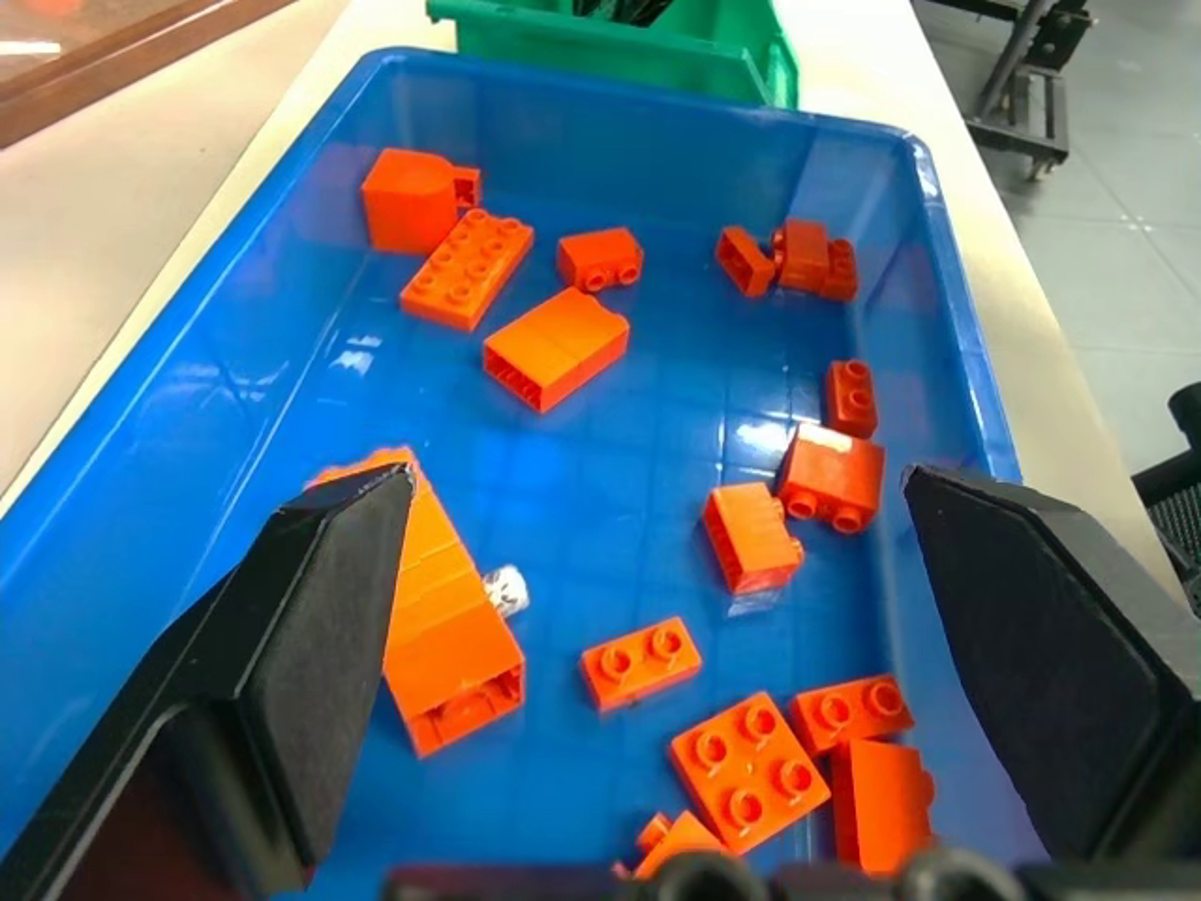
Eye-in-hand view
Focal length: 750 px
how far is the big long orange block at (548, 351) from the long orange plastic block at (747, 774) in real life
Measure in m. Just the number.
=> 0.141
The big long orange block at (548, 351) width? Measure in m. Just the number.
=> 0.032
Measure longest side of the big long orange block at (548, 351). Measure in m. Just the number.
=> 0.045
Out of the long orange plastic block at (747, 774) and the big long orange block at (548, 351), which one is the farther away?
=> big long orange block
